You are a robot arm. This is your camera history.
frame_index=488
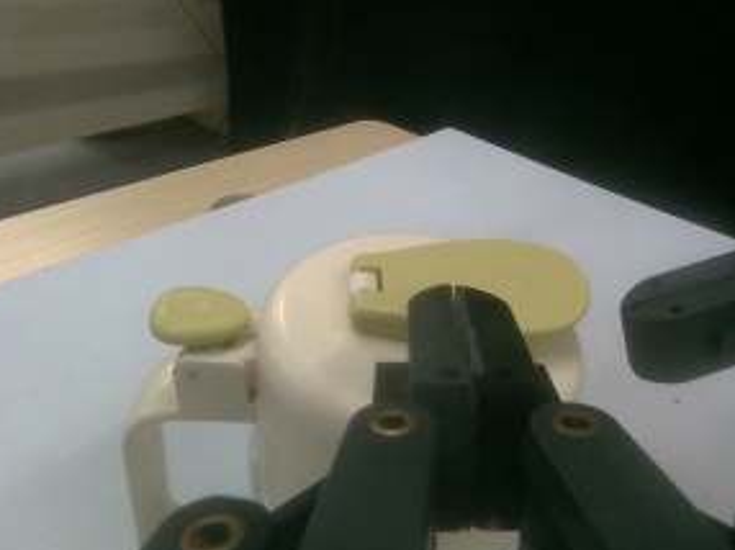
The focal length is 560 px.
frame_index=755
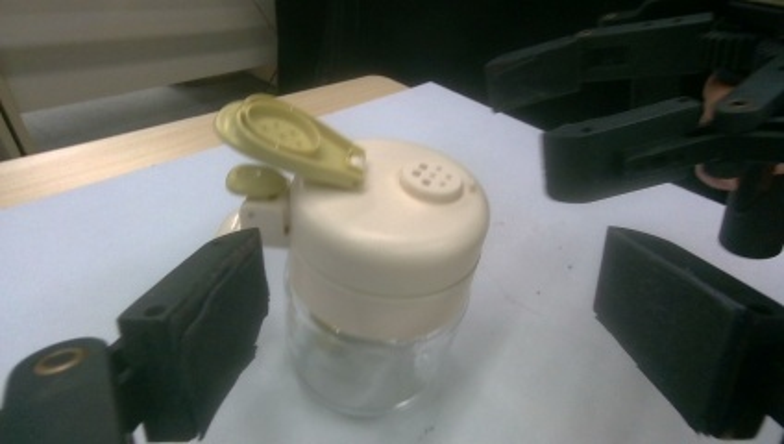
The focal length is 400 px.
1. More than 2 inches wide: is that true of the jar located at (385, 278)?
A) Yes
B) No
A) Yes
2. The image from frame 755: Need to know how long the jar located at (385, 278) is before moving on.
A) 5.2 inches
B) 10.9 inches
A) 5.2 inches
